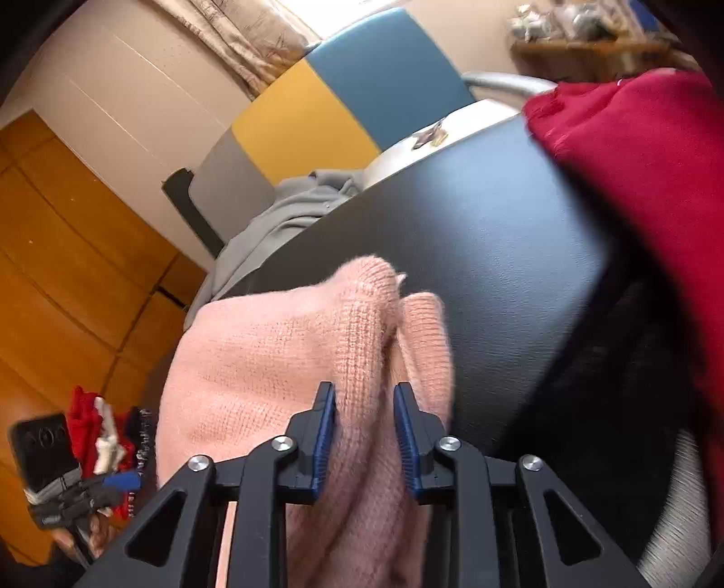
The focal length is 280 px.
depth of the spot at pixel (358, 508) 0.095 metres
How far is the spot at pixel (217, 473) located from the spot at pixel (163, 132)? 1.585 metres
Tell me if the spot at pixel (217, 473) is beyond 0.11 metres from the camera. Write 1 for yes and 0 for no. 0
